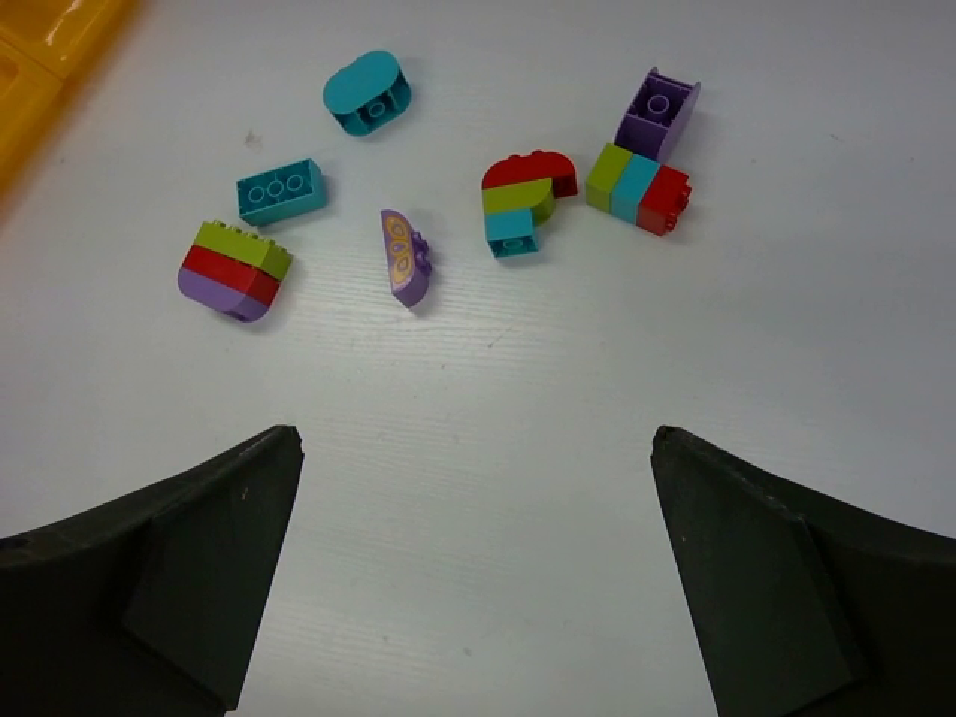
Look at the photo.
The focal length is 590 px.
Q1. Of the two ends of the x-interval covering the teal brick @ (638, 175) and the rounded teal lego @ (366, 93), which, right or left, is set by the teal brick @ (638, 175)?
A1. Right

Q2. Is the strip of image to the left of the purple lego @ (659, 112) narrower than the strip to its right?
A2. No

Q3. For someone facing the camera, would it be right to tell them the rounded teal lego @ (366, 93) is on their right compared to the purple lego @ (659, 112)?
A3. Yes

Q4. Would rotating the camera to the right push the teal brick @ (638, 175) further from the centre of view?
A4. No

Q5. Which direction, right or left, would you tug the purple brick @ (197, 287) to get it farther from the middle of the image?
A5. Left

